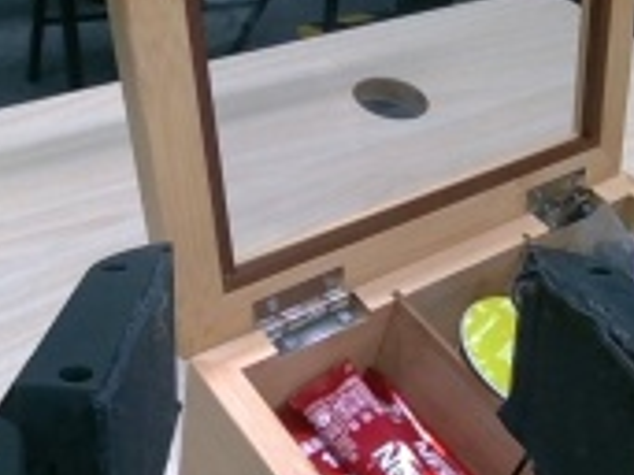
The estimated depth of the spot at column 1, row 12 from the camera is 172.7cm.
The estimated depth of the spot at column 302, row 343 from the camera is 26.8cm.
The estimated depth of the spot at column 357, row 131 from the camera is 28.3cm.
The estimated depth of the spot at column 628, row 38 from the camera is 35.1cm.
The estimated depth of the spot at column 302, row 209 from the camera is 27.3cm.
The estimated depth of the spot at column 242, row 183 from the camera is 25.6cm.
